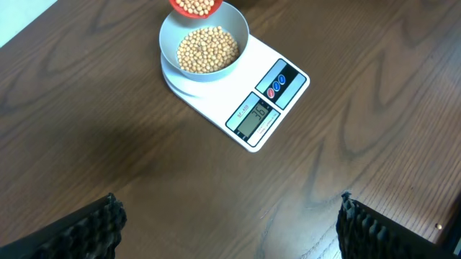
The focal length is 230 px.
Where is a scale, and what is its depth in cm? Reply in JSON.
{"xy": [215, 108], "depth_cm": 34.3}
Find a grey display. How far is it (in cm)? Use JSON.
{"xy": [257, 114], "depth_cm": 34.5}
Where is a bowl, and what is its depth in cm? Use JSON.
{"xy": [167, 39], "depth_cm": 32.2}
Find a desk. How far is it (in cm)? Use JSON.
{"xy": [108, 144], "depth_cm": 35.4}
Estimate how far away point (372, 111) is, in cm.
36.1
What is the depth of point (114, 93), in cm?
37.8
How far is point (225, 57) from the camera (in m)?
0.337
